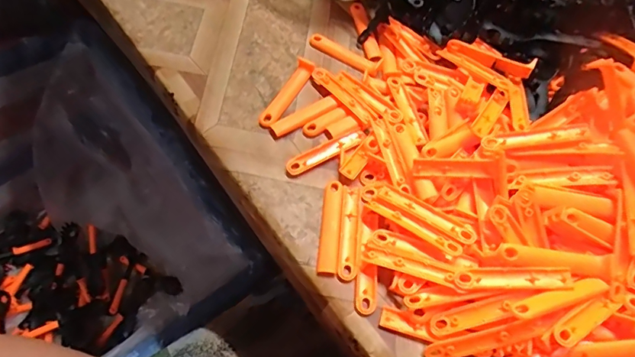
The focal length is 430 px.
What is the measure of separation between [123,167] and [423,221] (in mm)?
699

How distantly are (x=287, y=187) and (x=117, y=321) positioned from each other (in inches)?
32.40

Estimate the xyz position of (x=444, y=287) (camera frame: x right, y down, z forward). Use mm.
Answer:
(88, 76, 298)

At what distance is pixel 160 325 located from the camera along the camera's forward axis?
0.577 m

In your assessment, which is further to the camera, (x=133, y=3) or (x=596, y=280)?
(x=133, y=3)

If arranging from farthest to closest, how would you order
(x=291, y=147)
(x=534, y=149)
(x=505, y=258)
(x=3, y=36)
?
(x=3, y=36), (x=291, y=147), (x=534, y=149), (x=505, y=258)

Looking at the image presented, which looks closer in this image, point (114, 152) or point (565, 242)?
point (565, 242)

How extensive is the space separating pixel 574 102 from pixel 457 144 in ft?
0.292

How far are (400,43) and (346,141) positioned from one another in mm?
121

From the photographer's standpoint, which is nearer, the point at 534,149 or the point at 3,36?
the point at 534,149

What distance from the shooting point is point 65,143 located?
0.911m

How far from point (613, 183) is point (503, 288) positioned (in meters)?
0.112

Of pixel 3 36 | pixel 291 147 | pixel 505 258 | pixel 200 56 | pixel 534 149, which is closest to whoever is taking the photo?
pixel 505 258

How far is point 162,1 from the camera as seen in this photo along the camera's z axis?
43.2 centimetres

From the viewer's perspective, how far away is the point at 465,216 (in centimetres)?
32.6

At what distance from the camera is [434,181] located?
0.337m

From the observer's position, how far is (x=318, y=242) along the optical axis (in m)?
0.327

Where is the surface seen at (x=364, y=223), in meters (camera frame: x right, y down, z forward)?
(0.037, 0.035, 0.335)

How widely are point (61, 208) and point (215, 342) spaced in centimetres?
75.2

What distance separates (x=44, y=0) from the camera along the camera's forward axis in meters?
0.750

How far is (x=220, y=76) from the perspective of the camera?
0.398 metres

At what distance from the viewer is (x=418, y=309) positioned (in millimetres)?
296

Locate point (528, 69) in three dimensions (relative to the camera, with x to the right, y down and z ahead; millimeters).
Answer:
(186, -96, 383)
